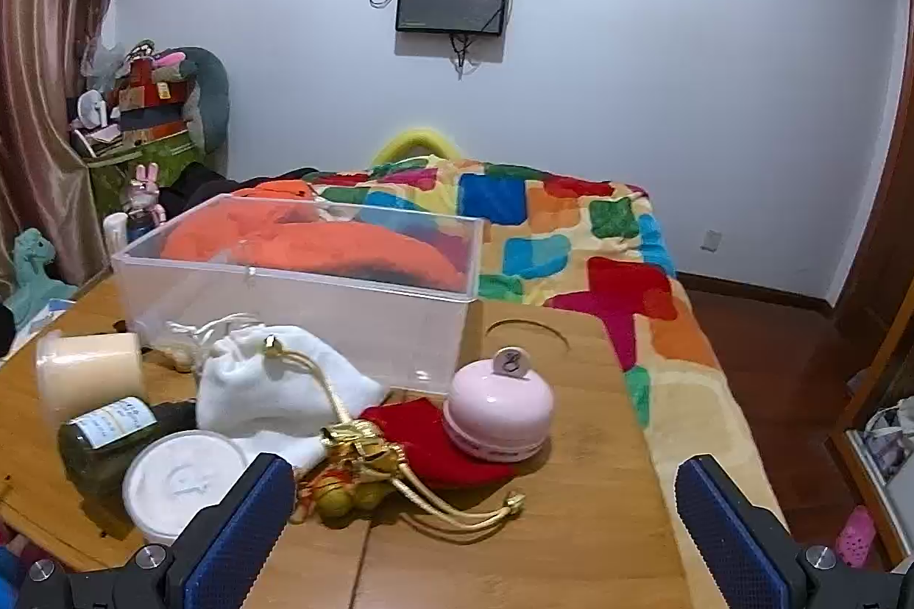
Prompt: The white round jar — depth? A rough figure will do.
Response: 6 inches

Prompt: Given the dark green bottle and the pink round gadget, return the one farther from the camera.
A) the pink round gadget
B) the dark green bottle
Response: A

Prompt: Tell me which of the colourful blanket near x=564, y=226 and the white drawstring pouch is more distant from the lens.
A) the white drawstring pouch
B) the colourful blanket
Response: B

Prompt: In three-dimensional space, how far apart are the dark green bottle near x=110, y=432 and the colourful blanket?
A) 31 inches
B) 56 inches
Response: A

Prompt: please estimate depth for the wooden bed table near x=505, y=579
A) 7 inches
B) 3 inches
C) 35 inches
D) 16 inches
Response: A

